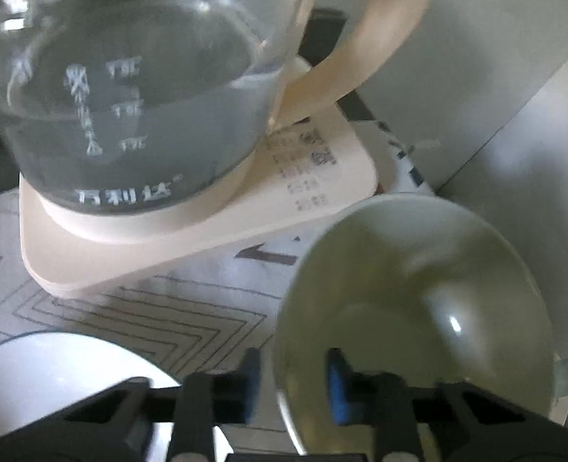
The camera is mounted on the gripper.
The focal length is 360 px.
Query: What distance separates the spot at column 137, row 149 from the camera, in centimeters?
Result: 11.9cm.
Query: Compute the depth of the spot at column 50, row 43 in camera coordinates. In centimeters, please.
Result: 7.6cm.
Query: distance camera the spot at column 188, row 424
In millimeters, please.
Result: 69mm.
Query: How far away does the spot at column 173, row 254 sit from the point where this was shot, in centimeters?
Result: 18.6cm.
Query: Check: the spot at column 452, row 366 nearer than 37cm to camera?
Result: Yes.
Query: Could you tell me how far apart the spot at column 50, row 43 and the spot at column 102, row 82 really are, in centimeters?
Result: 2.2cm.
